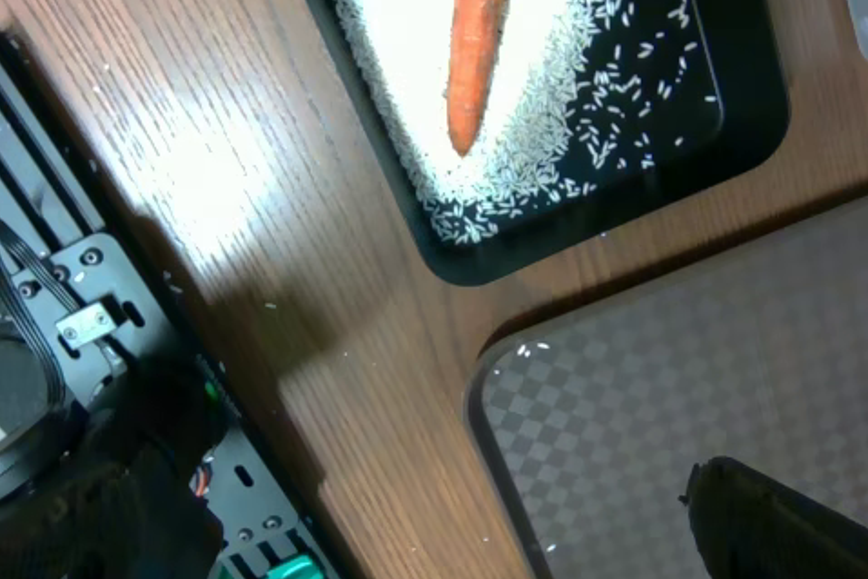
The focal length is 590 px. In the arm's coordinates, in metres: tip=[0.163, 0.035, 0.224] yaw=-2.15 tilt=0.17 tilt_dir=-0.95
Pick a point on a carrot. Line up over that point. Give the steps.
Carrot: pixel (469, 84)
Where the gripper would land: (383, 216)
Offset right in the image ≈ 0.041 m
Offset up in the image ≈ 0.069 m
Image right, in the arm's axes = (cos(yaw), sin(yaw)) = (cos(-2.15), sin(-2.15)) = (-0.547, -0.837)
Image up, in the arm's axes = (-sin(yaw), cos(yaw)) = (0.837, -0.547)
Move = offset right × image right + offset up × image up = 0.041 × (-0.547, -0.837) + 0.069 × (0.837, -0.547) = (0.035, -0.072) m
Target = tip + move = (0.163, 0.035) + (0.035, -0.072) = (0.198, -0.037) m
Distance to move = √(0.035² + (-0.072)²) = 0.080 m
Lined up before the move (within 0.02 m)? 0.080 ≥ 0.02, so no
